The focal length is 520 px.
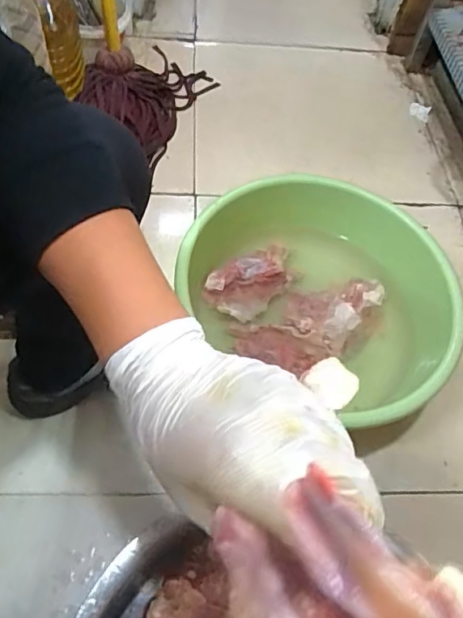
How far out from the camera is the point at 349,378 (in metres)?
0.360

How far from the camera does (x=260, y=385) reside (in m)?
0.306

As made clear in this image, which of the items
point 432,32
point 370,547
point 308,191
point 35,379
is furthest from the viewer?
point 432,32

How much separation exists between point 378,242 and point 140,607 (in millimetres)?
676

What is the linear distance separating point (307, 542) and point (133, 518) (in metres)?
0.596

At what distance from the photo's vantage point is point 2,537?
76.0 cm

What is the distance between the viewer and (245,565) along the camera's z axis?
0.868ft

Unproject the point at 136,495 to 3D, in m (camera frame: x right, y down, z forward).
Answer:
(-0.141, 0.265, 0.799)

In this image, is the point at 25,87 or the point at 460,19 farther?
the point at 460,19

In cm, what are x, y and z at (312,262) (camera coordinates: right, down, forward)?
(15.3, -9.4, 100.6)

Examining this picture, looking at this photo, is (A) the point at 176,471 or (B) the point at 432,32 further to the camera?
(B) the point at 432,32

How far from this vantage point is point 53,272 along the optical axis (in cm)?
34.6

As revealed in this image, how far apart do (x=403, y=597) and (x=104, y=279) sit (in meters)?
0.236

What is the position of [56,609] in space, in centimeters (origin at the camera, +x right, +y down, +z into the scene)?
(-22.9, 38.1, 72.3)

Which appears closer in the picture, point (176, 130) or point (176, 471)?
point (176, 471)

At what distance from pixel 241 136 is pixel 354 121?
0.293 m

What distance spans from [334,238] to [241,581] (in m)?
0.791

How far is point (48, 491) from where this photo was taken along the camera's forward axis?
2.625 feet

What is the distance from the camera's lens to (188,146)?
1217mm

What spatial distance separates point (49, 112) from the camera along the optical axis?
347mm

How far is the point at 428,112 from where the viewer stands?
138.2 cm

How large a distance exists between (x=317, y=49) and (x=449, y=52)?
37.9 cm

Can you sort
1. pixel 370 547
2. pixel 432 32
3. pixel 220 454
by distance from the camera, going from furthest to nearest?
pixel 432 32 → pixel 220 454 → pixel 370 547
